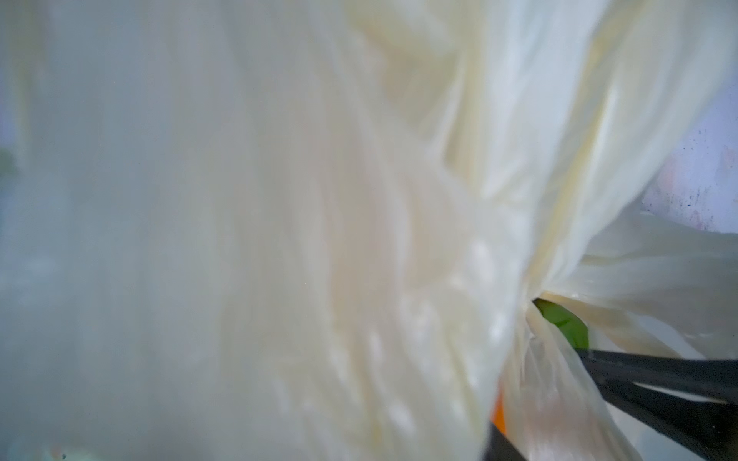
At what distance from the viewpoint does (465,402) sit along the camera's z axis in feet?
0.52

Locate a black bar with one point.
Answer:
(658, 383)

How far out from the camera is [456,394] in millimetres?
161

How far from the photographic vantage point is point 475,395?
0.16 metres

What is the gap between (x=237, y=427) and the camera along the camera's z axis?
15.0cm

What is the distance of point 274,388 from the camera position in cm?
15.6

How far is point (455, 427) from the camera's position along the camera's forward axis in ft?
0.27

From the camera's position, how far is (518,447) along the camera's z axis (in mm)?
148
